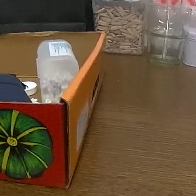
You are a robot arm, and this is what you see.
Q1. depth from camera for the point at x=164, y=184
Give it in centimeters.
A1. About 19.6 cm.

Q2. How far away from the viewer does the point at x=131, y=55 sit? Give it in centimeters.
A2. About 52.5 cm.

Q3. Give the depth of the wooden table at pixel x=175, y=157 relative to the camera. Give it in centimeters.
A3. About 22.8 cm.

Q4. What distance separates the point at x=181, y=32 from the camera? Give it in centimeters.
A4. About 47.9 cm.

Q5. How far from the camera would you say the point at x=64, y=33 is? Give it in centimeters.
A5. About 36.2 cm.

